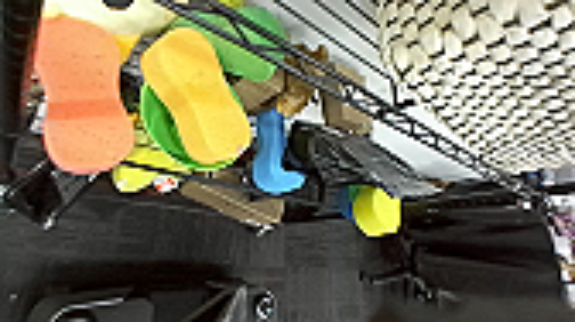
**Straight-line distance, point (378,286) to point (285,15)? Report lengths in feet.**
5.8ft

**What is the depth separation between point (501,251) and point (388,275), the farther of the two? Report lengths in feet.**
1.7ft

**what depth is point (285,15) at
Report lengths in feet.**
2.3ft

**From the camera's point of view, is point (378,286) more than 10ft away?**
no

